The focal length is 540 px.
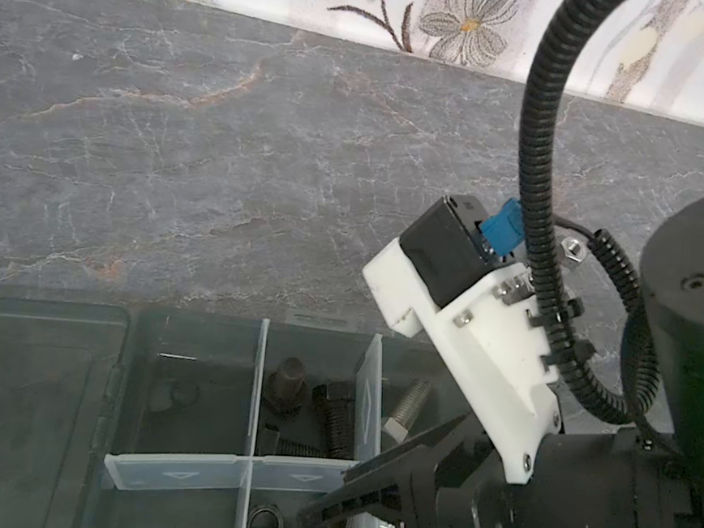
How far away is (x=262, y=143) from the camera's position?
45.0cm

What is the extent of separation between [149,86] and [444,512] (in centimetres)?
40.3

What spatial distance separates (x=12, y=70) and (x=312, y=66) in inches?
9.06

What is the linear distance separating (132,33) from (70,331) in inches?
10.13

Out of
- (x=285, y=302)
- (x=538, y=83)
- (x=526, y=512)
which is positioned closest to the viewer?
(x=538, y=83)

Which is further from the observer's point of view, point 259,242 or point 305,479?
point 259,242

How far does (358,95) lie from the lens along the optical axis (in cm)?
51.0

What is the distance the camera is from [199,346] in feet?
1.103

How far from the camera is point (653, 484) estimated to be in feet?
0.475

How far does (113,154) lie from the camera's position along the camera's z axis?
41.2cm

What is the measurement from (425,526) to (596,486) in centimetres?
5.3

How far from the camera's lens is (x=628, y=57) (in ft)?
2.008

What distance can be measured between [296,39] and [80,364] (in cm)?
33.8

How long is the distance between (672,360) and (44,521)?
301 millimetres

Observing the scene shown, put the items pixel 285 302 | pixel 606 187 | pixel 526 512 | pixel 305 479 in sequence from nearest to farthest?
pixel 526 512 < pixel 305 479 < pixel 285 302 < pixel 606 187

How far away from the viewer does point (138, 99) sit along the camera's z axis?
0.444 m

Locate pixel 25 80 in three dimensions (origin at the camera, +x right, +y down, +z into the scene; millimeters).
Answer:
(-233, -123, 428)

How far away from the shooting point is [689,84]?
0.643 metres

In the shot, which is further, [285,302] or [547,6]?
[547,6]

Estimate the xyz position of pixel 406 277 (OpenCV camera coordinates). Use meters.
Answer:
(0.020, 0.005, 0.187)

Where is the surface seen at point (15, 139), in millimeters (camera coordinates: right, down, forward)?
(-224, -78, 400)

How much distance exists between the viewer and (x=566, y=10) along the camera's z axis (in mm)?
107

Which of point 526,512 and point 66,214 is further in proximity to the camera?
point 66,214
